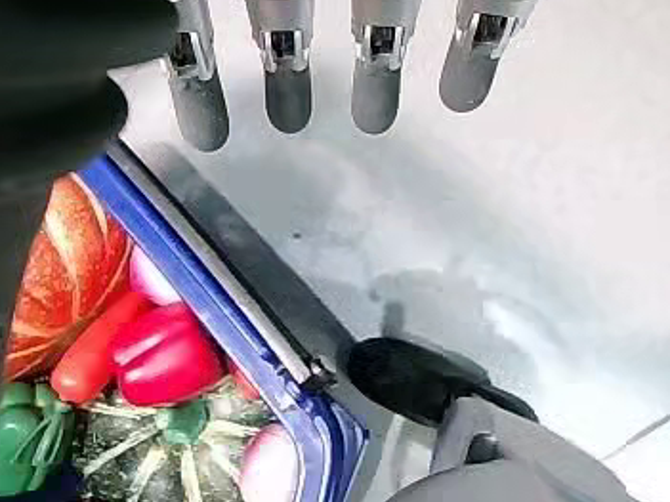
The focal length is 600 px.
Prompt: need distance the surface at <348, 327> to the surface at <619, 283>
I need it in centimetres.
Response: 26.2cm

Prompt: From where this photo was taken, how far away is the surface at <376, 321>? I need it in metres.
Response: 0.608m

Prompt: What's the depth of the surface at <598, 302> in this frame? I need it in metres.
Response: 0.586m

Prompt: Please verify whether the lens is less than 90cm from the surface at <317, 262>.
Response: Yes

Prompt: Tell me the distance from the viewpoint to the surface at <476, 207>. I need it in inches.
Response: 23.8in

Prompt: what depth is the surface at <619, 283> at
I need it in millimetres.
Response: 582mm

